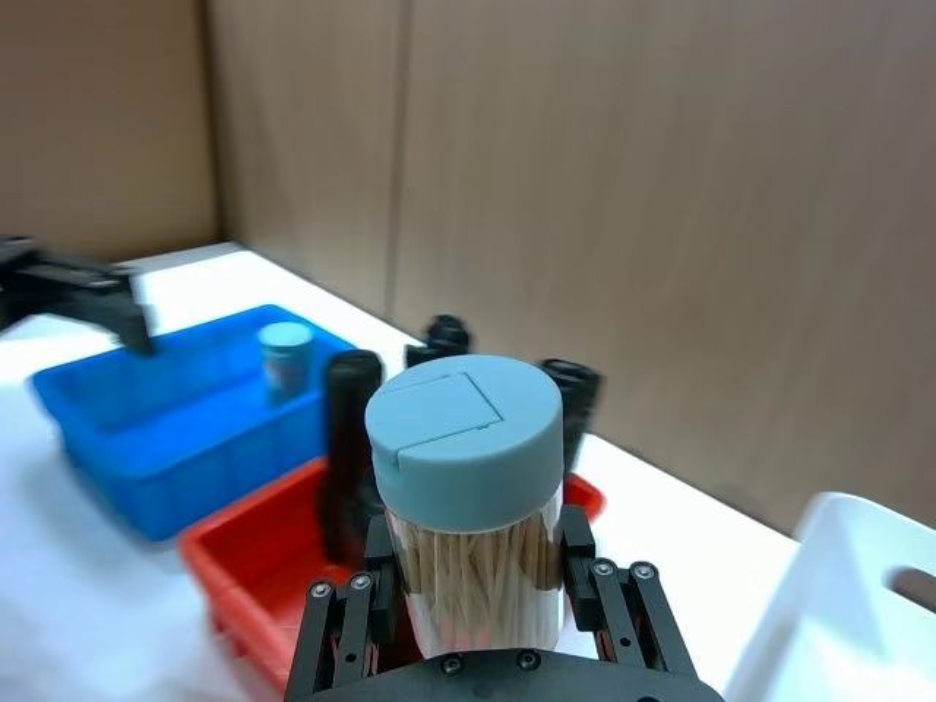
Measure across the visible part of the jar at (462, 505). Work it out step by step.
True span ~ 4.0 cm
Endpoints: (387, 511), (560, 498)
Span in the image = sqrt((560 - 387)**2 + (511 - 498)**2) = 173 px
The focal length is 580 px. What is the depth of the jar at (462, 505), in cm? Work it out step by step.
Distance from the camera = focal length * true span / span in the image = 580 * 4.0 / 173 = 13.4 cm
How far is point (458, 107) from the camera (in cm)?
58.9
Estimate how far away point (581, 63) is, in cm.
49.4
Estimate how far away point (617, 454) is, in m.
0.586
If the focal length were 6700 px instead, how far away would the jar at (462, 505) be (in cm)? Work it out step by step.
Distance from the camera = focal length * true span / span in the image = 6700 * 4.0 / 173 = 154.9 cm
